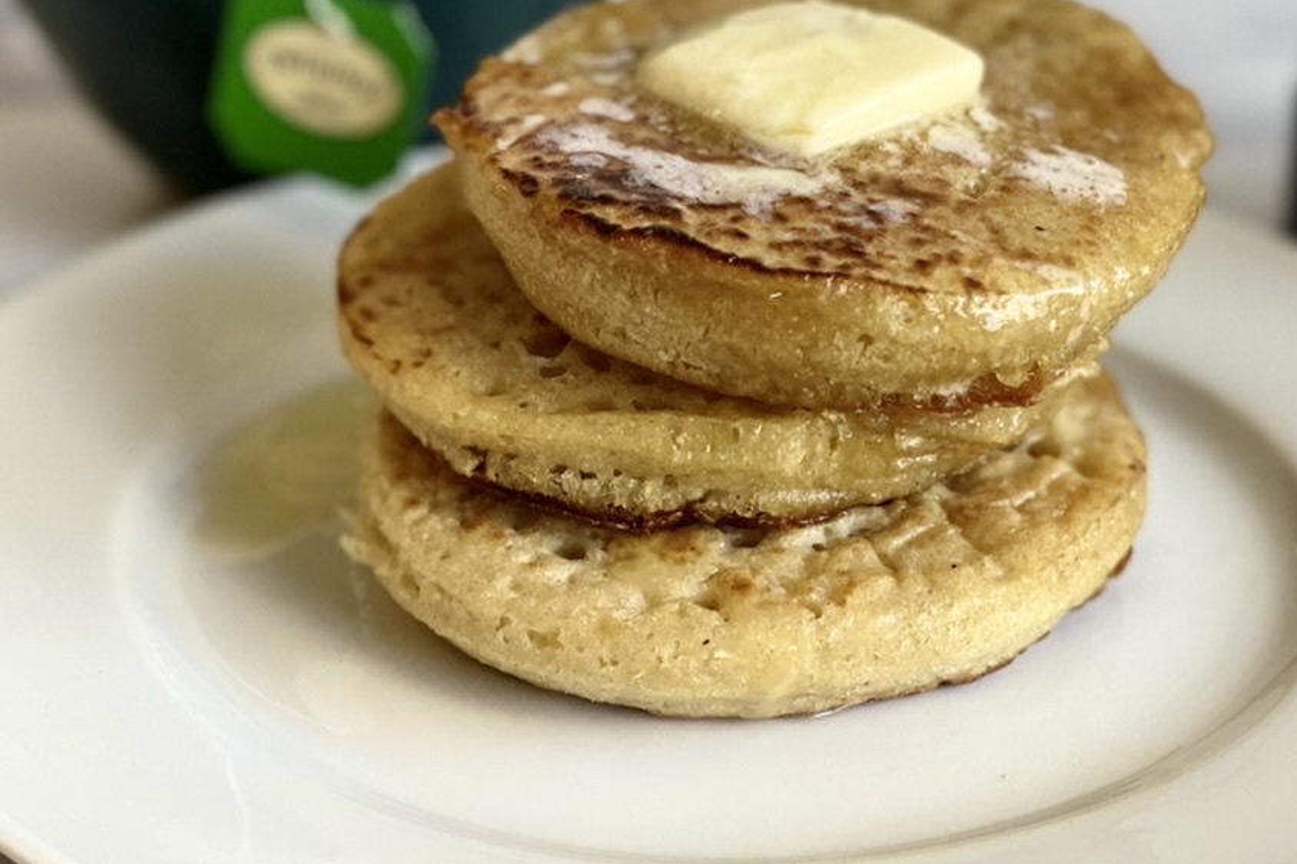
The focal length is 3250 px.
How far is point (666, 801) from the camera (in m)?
0.350
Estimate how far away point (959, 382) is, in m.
0.355
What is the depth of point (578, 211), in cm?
35.6
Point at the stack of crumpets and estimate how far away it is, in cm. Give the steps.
Pixel: (770, 342)
Endpoints: (357, 554), (1200, 117)
Size in pixels = √((1200 − 357)² + (554 − 117)²) = 950 px
Actual size ≈ 10.7 cm
Distance = focal length × actual size ÷ size in pixels = 3250 × 10.7 ÷ 950 = 36.6 cm
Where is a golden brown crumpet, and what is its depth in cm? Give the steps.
Pixel: (772, 581)
Endpoints: (394, 594), (1125, 552)
Size in pixels = √((1125 − 394)² + (594 − 552)²) = 732 px
Actual size ≈ 8.2 cm
Distance = focal length × actual size ÷ size in pixels = 3250 × 8.2 ÷ 732 = 36.4 cm
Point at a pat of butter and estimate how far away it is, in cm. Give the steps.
Pixel: (815, 76)
Endpoints: (638, 73), (981, 76)
Size in pixels = √((981 − 638)² + (76 − 73)²) = 343 px
Actual size ≈ 4.0 cm
Distance = focal length × actual size ÷ size in pixels = 3250 × 4.0 ÷ 343 = 37.9 cm
